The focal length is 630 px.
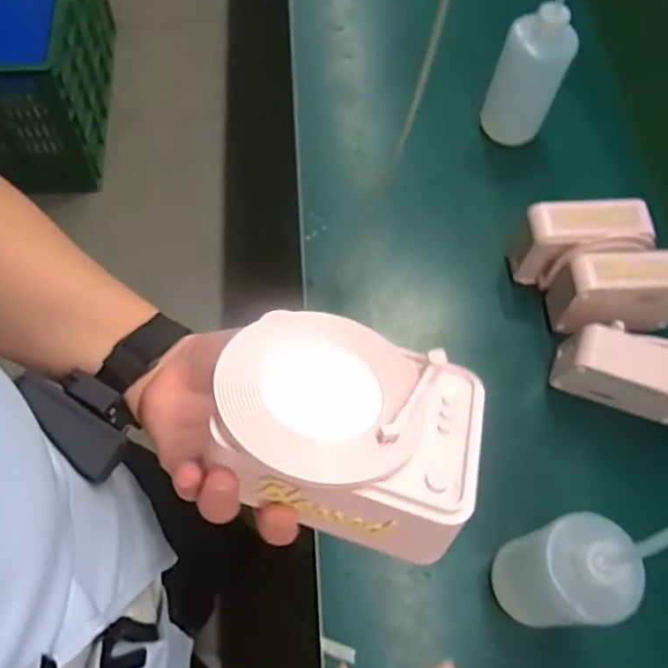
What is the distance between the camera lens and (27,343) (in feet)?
1.17

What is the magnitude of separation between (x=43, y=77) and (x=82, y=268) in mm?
1110

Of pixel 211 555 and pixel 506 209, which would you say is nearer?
pixel 506 209

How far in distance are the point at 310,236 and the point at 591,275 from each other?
1.009ft

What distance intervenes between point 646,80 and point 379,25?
14.51 inches

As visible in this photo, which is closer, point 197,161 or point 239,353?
point 239,353

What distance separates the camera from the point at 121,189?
1735mm

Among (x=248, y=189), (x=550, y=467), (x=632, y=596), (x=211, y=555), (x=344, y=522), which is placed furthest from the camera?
(x=248, y=189)

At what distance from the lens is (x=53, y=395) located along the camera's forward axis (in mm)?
351

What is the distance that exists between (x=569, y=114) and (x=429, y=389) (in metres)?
0.63

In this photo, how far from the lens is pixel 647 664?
0.61 m

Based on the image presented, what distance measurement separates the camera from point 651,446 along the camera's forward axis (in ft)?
2.15

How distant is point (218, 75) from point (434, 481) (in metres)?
1.78

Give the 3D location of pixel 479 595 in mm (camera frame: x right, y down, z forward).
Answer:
(142, 254, 622)

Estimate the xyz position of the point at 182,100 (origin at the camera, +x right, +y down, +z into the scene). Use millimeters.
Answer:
(-435, -672, 1797)

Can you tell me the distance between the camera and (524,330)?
69.8 centimetres

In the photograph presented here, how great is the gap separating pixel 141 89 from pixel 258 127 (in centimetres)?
39.0

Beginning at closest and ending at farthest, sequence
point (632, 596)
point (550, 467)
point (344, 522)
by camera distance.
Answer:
point (344, 522), point (632, 596), point (550, 467)

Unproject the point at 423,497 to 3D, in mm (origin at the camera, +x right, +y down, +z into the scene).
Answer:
(40, 73, 285)

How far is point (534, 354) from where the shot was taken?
69.1cm

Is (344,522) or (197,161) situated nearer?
(344,522)

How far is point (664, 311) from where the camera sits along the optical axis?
0.65 meters

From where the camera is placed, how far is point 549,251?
2.143 ft
